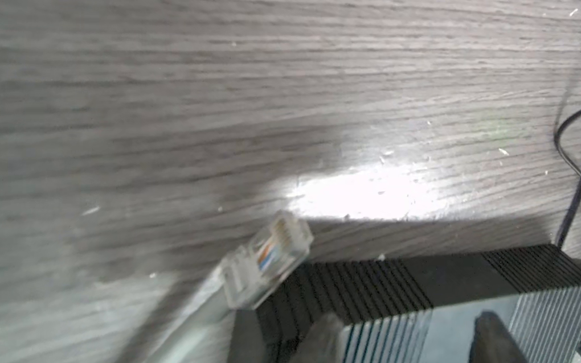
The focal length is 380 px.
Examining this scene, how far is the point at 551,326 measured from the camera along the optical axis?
0.14m

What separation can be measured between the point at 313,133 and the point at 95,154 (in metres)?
0.05

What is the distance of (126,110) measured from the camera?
0.325 ft

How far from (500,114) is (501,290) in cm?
6.0

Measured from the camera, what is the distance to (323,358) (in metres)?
0.09

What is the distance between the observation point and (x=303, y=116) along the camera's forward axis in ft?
0.36

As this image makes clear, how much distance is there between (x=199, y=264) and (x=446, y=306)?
0.07 m

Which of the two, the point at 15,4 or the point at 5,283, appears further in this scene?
the point at 5,283

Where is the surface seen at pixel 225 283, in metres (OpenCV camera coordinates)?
(-0.015, 0.024, 0.112)

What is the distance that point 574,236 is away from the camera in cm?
16.6

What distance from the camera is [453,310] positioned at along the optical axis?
11.9 cm

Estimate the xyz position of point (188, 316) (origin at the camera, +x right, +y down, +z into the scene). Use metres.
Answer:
(-0.025, 0.034, 0.125)

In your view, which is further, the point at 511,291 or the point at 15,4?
the point at 511,291

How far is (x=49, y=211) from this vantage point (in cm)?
10.5

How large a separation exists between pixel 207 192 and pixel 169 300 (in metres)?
0.03

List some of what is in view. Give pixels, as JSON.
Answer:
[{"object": "grey cable", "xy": [152, 361]}]

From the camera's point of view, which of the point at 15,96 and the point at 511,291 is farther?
the point at 511,291

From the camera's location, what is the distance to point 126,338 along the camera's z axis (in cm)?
12.4
